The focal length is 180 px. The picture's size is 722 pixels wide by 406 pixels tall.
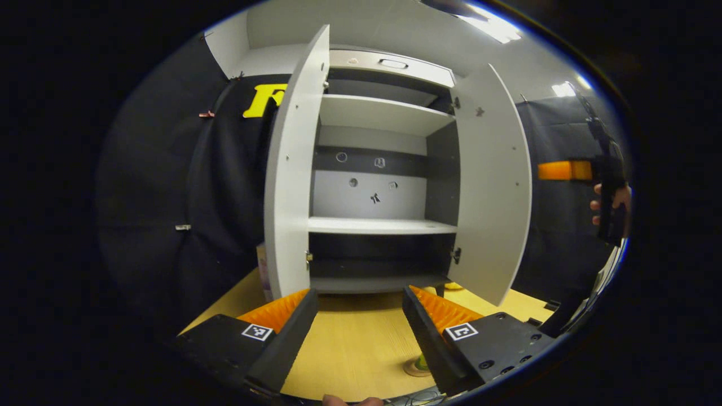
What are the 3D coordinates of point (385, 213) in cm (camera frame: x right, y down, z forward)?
(10.9, 4.1, 76.7)

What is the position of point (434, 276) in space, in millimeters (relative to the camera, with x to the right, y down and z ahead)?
(269, 291, 573)

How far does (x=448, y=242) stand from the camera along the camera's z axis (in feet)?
1.894

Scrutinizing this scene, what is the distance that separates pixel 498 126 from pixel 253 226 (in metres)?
1.106

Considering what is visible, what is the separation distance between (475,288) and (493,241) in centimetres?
17.0

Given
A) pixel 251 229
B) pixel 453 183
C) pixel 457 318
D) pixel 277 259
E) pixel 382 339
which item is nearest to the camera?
pixel 457 318

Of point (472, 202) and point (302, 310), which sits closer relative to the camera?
point (302, 310)

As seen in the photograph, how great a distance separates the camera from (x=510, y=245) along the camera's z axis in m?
0.312

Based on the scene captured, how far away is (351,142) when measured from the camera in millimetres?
724

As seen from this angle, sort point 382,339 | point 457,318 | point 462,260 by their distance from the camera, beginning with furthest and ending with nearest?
point 462,260 → point 382,339 → point 457,318

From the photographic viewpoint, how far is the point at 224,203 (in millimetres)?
766

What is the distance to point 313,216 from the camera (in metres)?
0.712

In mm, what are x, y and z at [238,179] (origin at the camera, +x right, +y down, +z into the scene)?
(-638, -156, 787)

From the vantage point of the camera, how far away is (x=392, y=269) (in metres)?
0.639

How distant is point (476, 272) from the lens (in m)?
0.412

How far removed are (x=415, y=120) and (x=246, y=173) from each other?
0.855 meters

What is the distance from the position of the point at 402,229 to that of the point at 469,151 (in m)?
0.356

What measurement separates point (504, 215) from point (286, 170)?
1.590ft

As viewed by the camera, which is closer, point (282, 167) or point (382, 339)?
point (282, 167)

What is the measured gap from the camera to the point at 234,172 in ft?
2.548

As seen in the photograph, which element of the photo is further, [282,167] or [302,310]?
[282,167]

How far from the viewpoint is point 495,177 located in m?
0.374

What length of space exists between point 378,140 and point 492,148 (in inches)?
19.23
